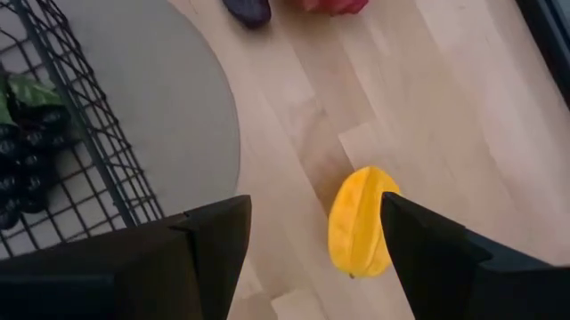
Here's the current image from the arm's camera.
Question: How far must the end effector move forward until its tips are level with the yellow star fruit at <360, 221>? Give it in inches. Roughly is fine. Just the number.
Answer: 5

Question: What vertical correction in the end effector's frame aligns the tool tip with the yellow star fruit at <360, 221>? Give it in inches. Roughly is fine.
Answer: 3 down

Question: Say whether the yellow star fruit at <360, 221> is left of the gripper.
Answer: no

